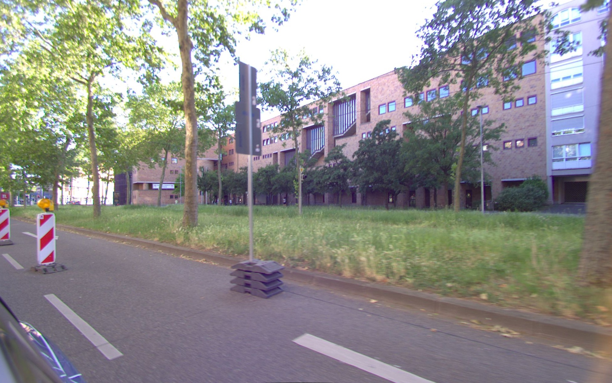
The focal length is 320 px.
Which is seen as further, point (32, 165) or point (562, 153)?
point (562, 153)

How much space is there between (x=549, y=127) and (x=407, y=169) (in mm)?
17757

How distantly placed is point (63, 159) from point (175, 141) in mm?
12606

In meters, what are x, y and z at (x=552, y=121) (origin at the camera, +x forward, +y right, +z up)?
(32.69, 25.85, 6.86)

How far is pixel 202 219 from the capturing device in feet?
43.7

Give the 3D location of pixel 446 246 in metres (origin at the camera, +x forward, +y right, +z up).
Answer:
(6.51, 2.97, -1.12)

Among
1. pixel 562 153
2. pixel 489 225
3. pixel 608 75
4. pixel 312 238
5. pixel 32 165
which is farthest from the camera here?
pixel 562 153

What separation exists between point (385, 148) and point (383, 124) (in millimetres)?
3093

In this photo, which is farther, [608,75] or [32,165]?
[32,165]

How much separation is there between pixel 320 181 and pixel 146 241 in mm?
26880

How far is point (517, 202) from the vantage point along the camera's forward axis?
30.5m

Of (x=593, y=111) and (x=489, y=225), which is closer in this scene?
(x=489, y=225)

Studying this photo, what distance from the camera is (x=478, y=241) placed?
642 centimetres

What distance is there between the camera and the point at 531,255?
5.39 m

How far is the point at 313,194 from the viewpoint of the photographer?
55777 millimetres

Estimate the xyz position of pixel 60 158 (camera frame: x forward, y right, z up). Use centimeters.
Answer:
(2434, -1845, 235)

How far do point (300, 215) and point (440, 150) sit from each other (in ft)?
53.1

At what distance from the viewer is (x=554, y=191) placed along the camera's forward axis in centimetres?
3518

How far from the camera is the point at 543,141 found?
33.2 metres

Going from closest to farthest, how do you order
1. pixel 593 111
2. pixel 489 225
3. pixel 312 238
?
pixel 312 238 → pixel 489 225 → pixel 593 111

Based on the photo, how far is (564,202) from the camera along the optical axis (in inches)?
1387

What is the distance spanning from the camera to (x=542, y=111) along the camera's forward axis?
3329cm

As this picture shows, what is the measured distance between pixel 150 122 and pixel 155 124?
425 cm
